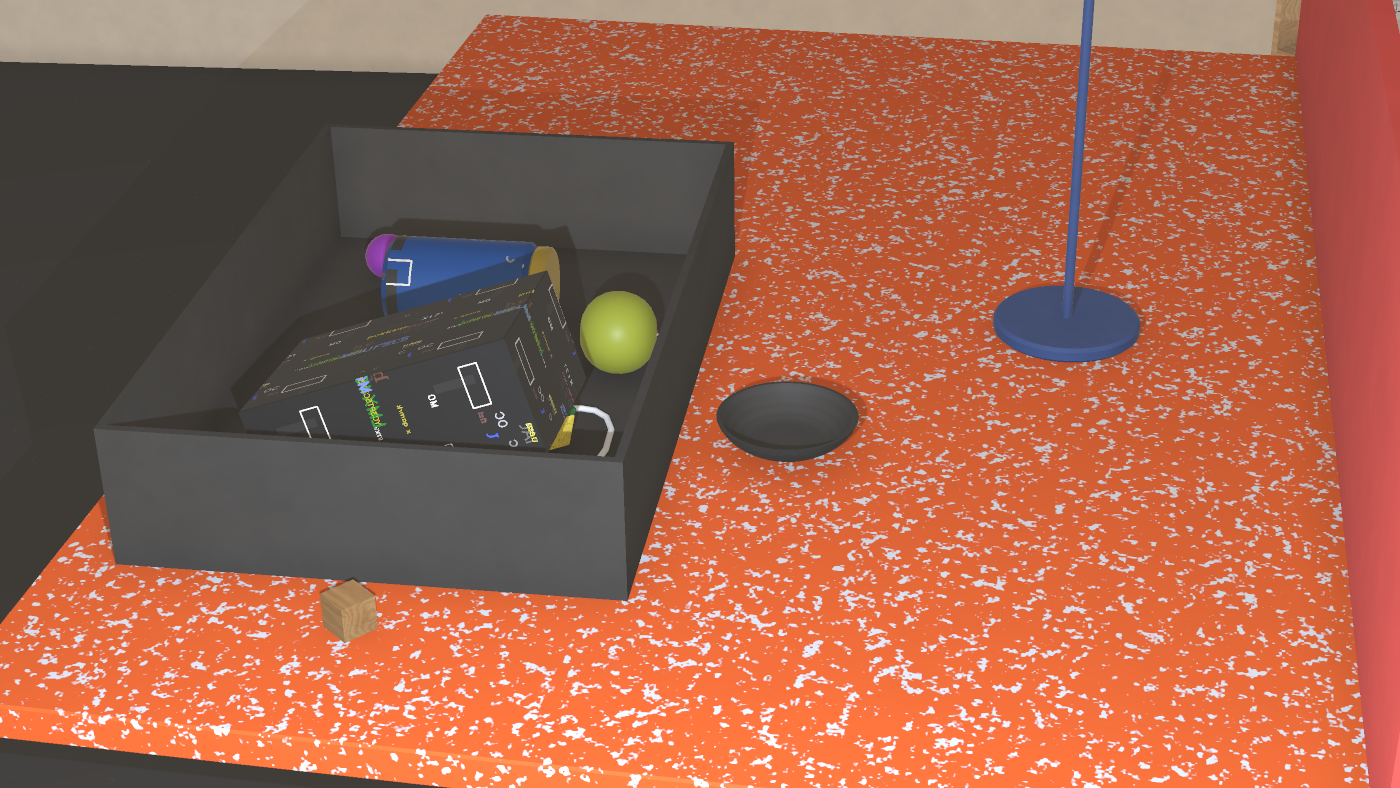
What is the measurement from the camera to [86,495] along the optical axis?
3331 mm

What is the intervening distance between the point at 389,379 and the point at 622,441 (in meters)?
0.183

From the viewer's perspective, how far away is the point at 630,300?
1.987m

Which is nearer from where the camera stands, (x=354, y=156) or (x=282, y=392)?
(x=282, y=392)

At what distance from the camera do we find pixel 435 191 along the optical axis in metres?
2.236

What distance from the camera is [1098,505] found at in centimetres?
182.0

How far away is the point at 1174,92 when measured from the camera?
101.95 inches

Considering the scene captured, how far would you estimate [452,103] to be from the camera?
2592mm

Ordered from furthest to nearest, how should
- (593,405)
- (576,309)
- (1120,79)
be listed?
1. (1120,79)
2. (576,309)
3. (593,405)

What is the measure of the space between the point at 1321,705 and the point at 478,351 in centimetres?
65.1

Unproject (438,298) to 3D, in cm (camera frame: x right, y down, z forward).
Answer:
(-23.3, -8.5, 204.1)

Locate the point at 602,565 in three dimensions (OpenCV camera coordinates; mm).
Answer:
(-72, 127, 1699)

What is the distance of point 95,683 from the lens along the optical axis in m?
1.630

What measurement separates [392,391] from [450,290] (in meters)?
0.337

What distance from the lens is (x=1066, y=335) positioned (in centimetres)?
204.5

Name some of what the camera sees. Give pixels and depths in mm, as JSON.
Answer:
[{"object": "bowl", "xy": [787, 420], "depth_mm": 1938}]

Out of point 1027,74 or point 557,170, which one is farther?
point 1027,74

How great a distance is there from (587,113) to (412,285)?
1.890 feet
